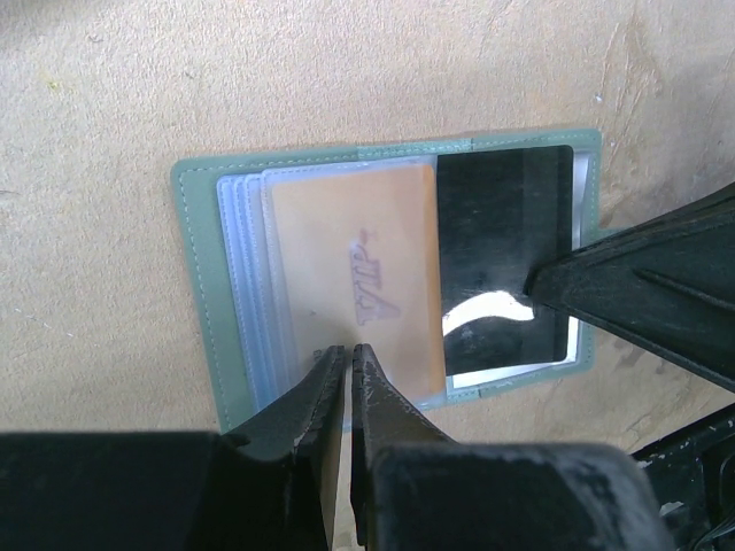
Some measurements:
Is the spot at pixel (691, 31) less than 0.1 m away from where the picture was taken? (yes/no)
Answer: no
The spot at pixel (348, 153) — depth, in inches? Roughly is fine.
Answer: The spot at pixel (348, 153) sits about 6 in away.
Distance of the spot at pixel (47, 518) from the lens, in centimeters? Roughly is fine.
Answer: It's about 3 cm away.
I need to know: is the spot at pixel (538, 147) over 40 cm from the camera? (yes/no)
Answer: no
